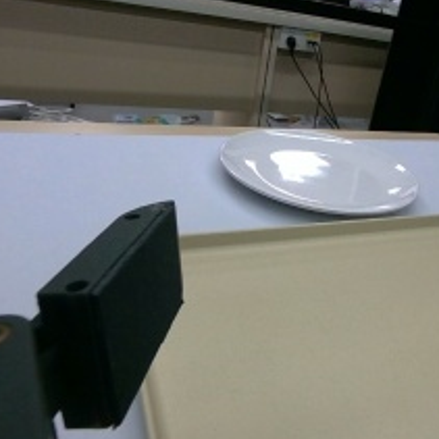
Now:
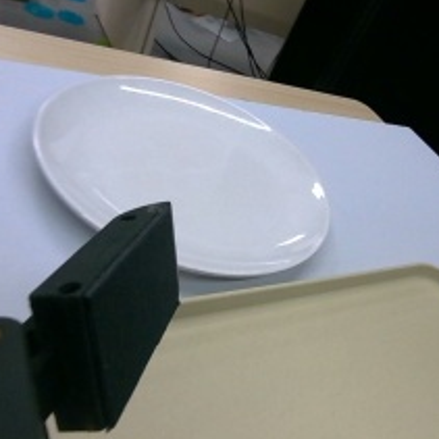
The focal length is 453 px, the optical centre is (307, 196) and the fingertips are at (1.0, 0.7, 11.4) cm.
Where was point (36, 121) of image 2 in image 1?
[220, 151]
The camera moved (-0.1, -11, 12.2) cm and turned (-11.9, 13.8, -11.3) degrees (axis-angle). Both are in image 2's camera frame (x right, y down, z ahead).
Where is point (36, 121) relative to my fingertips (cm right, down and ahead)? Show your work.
Same point in image 1: (220, 151)
Lens distortion: small
Corrected for the turn = (220, 151) rotated by (11.9, -13.8, 11.3) degrees = (114, 14)
Shift in y = 14 - 121 = -107 px
Pixels from centre = 14 - 196 = -182 px
Depth = (focal length × move down - pixels from centre × move ahead) / shift = (453 × (-11) - (-182) × 12.2) / (-107) = (-4983 - (-2220.4)) / (-107) = -2762.6 / (-107) = 25.8 cm
Right of the camera ≈ -15.6 cm
Down from the camera ≈ -4.3 cm
From the fingertips = (right, down, depth) - fingertips = (-15.6, -4.3, 25.8) - (1.0, 0.7, 11.4) = (-16.6, -5.0, 14.4) cm
If I closed now, would that point be between the fingertips? no
